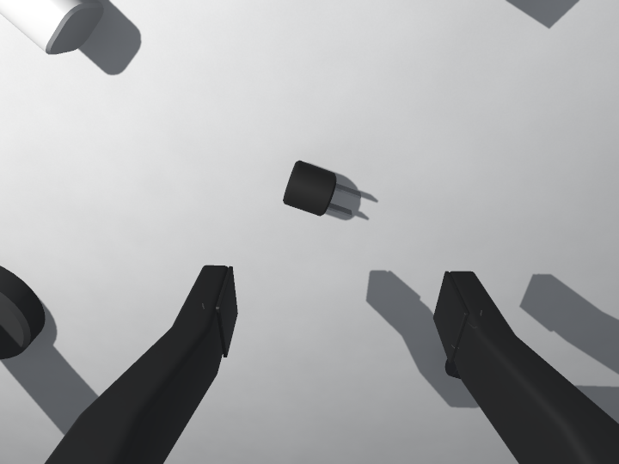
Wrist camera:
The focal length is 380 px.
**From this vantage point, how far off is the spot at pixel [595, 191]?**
around 8.7 inches

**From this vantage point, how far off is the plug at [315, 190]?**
around 7.9 inches

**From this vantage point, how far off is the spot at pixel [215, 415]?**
around 14.0 inches

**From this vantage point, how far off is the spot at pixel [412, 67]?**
around 7.5 inches

